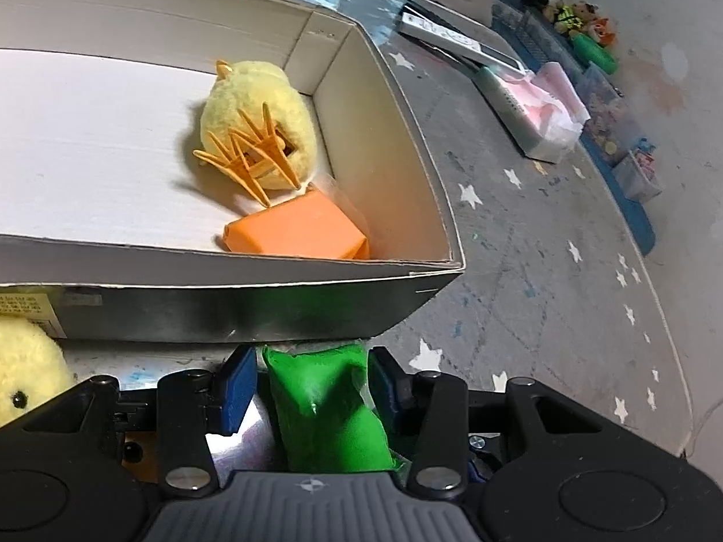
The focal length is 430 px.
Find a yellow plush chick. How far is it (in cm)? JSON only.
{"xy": [245, 84], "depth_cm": 18.8}
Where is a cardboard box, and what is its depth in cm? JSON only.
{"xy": [27, 97], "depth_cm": 19.1}
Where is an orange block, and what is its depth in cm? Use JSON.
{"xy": [306, 224], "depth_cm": 19.9}
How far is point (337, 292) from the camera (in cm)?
14.0
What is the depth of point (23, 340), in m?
0.100
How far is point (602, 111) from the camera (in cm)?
149.3
